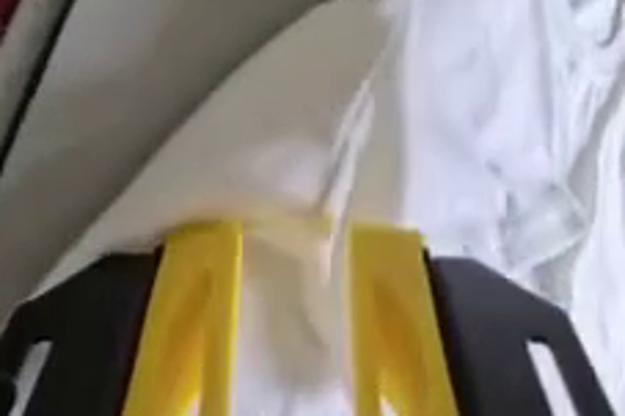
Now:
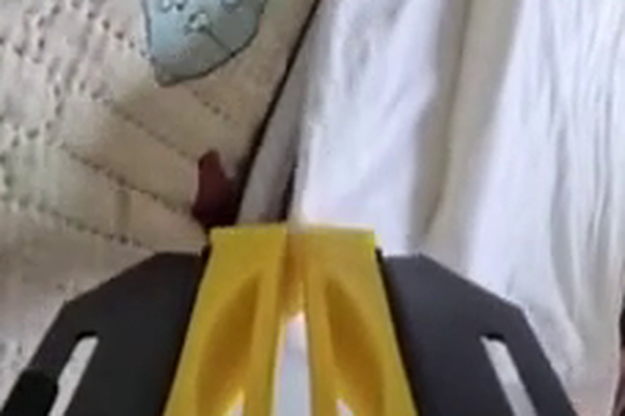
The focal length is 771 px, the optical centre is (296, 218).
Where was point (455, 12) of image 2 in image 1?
out of view
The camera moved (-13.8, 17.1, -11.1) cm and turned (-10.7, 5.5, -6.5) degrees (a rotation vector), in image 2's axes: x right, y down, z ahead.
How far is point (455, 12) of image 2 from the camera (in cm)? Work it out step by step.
Same point in image 1: out of view, so can't triangulate
Depth by eye ≈ 24.3 cm
